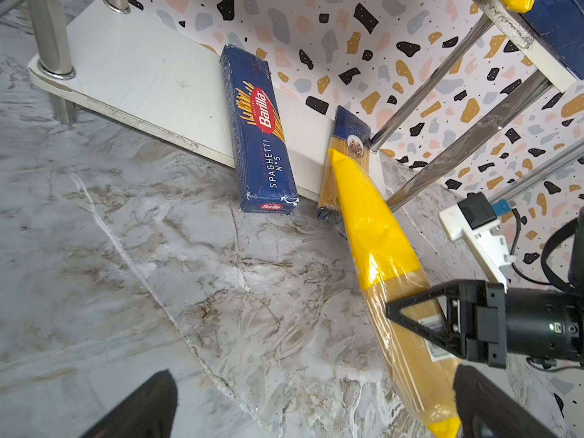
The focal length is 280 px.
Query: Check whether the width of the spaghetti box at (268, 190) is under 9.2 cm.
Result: Yes
